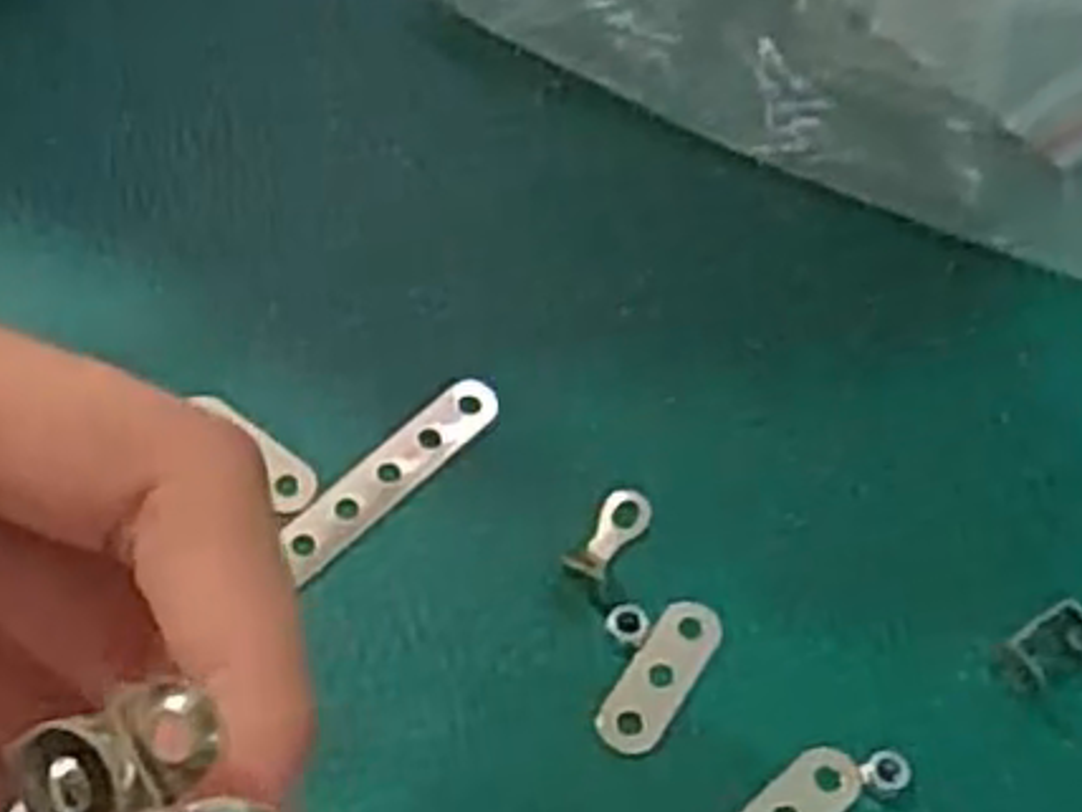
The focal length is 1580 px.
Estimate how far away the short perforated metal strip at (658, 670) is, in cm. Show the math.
Endpoints: (705, 605), (613, 752)
Actual span: about 2.8 cm
Apparent span = sqrt((705 - 613)^2 + (752 - 605)^2) = 173 px
Depth = focal length * actual span / apparent span = 1580 * 2.8 / 173 = 25.6 cm
